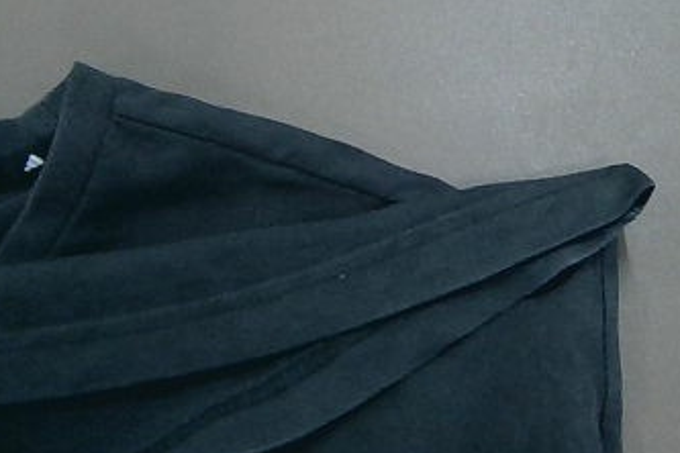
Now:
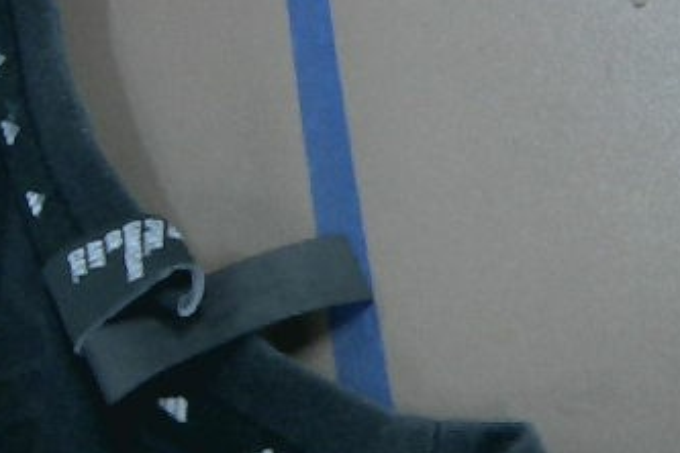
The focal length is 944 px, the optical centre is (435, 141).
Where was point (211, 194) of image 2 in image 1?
out of view
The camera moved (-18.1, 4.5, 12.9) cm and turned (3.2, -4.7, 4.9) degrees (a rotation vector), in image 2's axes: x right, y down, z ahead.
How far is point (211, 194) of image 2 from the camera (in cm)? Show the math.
Same point in image 1: out of view, so can't triangulate
Estimated depth ~ 20.3 cm
